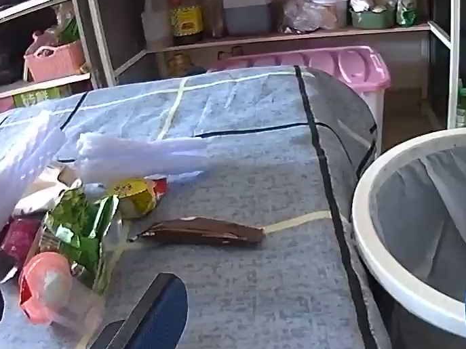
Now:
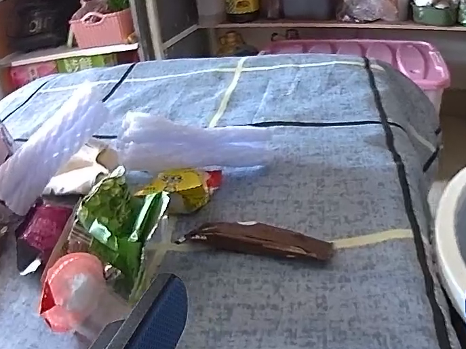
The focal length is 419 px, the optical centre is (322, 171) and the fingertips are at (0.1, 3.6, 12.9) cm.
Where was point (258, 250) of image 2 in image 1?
[199, 240]
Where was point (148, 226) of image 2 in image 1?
[103, 224]
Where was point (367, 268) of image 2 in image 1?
[291, 245]
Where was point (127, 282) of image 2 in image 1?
[91, 275]
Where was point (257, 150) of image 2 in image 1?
[196, 157]
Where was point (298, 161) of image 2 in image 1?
[233, 164]
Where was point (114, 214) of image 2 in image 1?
[76, 220]
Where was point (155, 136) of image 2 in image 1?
[105, 152]
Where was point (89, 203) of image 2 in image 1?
[54, 212]
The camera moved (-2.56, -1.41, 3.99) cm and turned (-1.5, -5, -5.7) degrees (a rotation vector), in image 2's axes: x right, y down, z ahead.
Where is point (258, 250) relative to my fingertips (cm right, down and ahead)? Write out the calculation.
Same point in image 1: (199, 240)
Lens distortion: small
With the camera's turn undone = (199, 240) rotated by (1.5, 5, 5.7) degrees = (233, 217)
Disparity in y = 217 - 250 = -33 px
Pixels from centre = 217 - 171 = 46 px
Depth = (focal length · move down - pixels from centre · move ahead) / disparity = (419 · (-1.41) - 46 · 3.99) / (-33) = (-590.79 - 183.54) / (-33) = -774.33 / (-33) = 23.5 cm
Right of the camera = (x - centre x) · depth / focal length = (258 - 322) · 23.5 / 419 = -3.6 cm
Down from the camera = (y - centre y) · depth / focal length = (250 - 171) · 23.5 / 419 = 4.4 cm
Offset = (right, down, depth) - fingertips = (-3.6, 4.4, 23.5) - (0.1, 3.6, 12.9) = (-3.7, 0.8, 10.6) cm
Would the fingertips close on that exact spot? no
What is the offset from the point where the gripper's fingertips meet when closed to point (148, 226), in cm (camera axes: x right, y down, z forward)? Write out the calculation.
Same point in image 1: (103, 224)
Lens distortion: significant, but it mostly cancels in the depth
With the camera's turn undone = (103, 224) rotated by (1.5, 5, 5.7) degrees = (145, 192)
Disparity in y = 192 - 226 = -34 px
Pixels from centre = 192 - 171 = 21 px
Depth = (focal length · move down - pixels from centre · move ahead) / disparity = (419 · (-1.41) - 21 · 3.99) / (-34) = (-590.79 - 83.79) / (-34) = -674.58 / (-34) = 19.8 cm
Right of the camera ≈ -8.9 cm
Down from the camera ≈ 2.8 cm
Offset = (right, down, depth) - fingertips = (-8.9, 2.8, 19.8) - (0.1, 3.6, 12.9) = (-9.0, -0.8, 6.9) cm
Would the fingertips close on that exact spot? no
